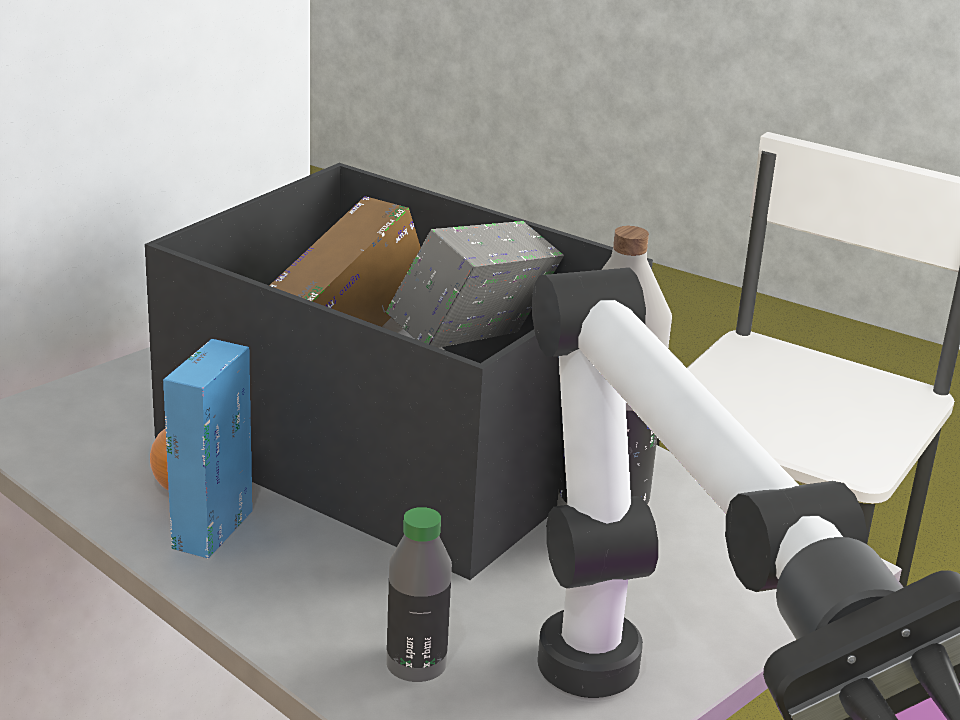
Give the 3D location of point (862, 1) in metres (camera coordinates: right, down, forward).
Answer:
(0.921, -0.863, 3.748)

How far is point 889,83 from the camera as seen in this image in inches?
149.16

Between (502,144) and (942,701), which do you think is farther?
(502,144)

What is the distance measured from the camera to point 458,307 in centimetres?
149.1

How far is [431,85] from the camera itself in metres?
4.51

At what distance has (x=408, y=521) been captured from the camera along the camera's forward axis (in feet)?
4.08

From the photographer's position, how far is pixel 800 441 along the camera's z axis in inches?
101.71

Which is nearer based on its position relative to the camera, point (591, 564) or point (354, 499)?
point (591, 564)

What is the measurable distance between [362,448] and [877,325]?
9.343 feet

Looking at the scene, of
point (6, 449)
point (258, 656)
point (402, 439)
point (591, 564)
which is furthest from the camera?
point (6, 449)

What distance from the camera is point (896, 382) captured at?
2.79m

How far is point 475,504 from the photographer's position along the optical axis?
1390mm

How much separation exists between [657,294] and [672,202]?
289.4cm

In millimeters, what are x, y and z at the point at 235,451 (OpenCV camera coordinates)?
(-227, 85, 1442)

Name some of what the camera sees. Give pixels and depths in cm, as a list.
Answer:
- box (208, 446): 138.6 cm

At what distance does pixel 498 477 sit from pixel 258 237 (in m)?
0.42

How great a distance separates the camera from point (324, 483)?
1.49 m

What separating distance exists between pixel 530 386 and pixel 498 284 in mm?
152
